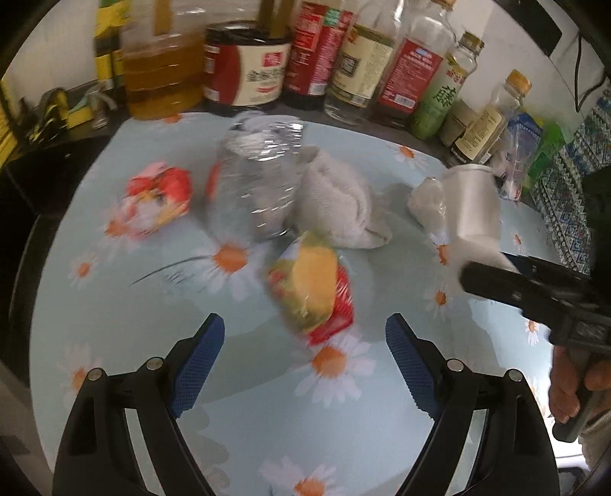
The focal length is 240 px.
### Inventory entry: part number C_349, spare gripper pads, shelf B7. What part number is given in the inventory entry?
C_349

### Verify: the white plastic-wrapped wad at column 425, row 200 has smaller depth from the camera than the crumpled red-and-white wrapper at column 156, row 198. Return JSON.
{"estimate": false}

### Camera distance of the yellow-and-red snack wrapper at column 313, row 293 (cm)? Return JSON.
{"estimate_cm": 14.3}

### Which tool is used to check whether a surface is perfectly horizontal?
A spirit level

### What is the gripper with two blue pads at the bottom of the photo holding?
It is open and isn't holding anything.

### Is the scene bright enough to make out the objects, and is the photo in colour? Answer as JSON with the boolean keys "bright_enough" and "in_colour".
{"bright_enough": true, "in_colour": true}

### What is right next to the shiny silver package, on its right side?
A crumpled whitish cloth

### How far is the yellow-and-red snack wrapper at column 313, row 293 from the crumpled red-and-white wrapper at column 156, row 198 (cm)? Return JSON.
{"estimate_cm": 11.9}

